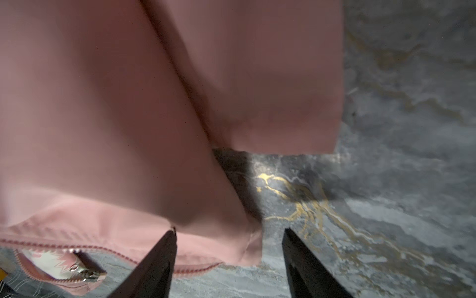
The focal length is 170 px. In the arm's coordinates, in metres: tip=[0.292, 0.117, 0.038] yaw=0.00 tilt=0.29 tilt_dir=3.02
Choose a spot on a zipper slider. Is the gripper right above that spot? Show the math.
Zipper slider: pixel (85, 273)
Going straight down, the gripper lands at: (239, 201)
Gap right in the picture ≈ -0.217 m
Gap up in the picture ≈ -0.168 m
Picture right, in the arm's axes = (cos(yaw), sin(yaw)) = (cos(0.00), sin(0.00)) = (1.000, 0.000)
Picture up, in the arm's axes = (-sin(yaw), cos(yaw)) = (0.000, 1.000)
Move = gap right × picture right + gap up × picture up = -0.217 × (1.000, 0.000) + (-0.168) × (0.000, 1.000) = (-0.217, -0.168) m
New position = tip + move = (0.292, 0.117) + (-0.217, -0.168) = (0.075, -0.051) m
Length of the move = √((-0.217)² + (-0.168)²) = 0.274 m
Lined up (within 0.02 m)? 0.274 ≥ 0.02, so no
